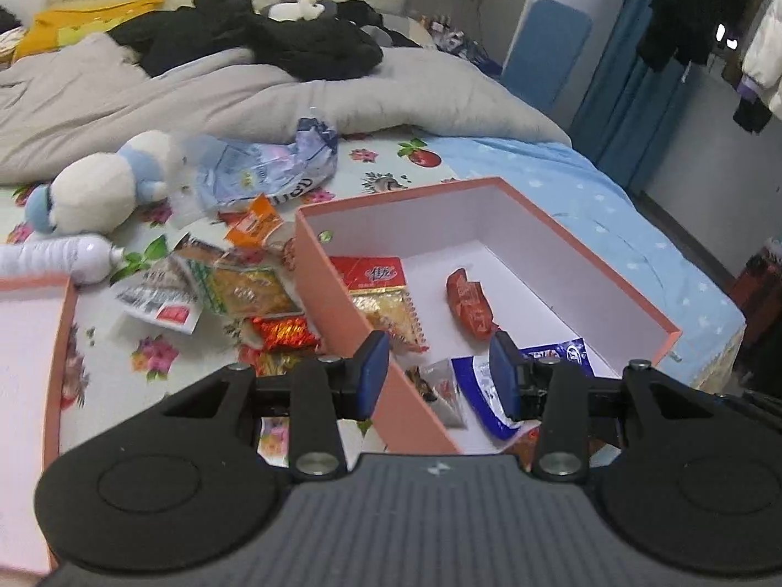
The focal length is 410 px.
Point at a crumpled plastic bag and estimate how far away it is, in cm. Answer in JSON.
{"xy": [264, 163], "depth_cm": 61.3}
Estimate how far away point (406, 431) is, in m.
0.309
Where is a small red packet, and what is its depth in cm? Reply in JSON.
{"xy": [469, 304], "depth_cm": 49.5}
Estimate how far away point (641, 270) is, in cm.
71.6
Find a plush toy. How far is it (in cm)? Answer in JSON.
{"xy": [99, 186], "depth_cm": 37.9}
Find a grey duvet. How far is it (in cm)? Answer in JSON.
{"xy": [165, 102], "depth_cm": 56.7}
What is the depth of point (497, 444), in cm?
38.3
